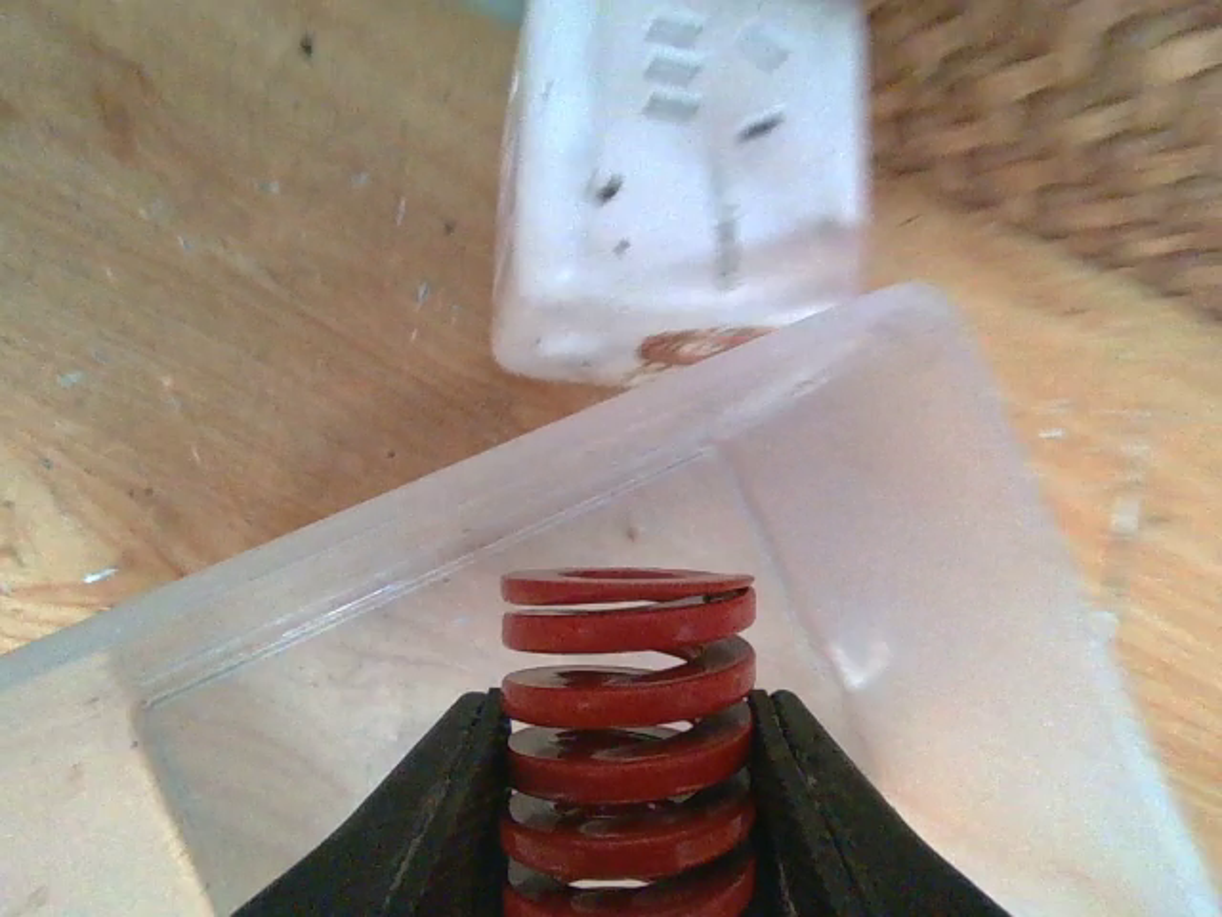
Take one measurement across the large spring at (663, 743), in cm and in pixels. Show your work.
True size ~ 2.6 cm
Edges: (510, 743), (749, 743)
Apparent size = 749 - 510 = 239 px
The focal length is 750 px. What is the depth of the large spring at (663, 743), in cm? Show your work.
Distance from the camera = focal length * true size / apparent size = 750 * 2.6 / 239 = 8.2 cm
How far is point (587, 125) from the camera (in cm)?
10.6
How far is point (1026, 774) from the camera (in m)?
0.18
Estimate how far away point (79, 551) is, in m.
0.13
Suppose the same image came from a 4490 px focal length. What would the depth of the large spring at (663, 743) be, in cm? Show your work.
Distance from the camera = focal length * true size / apparent size = 4490 * 2.6 / 239 = 48.8 cm
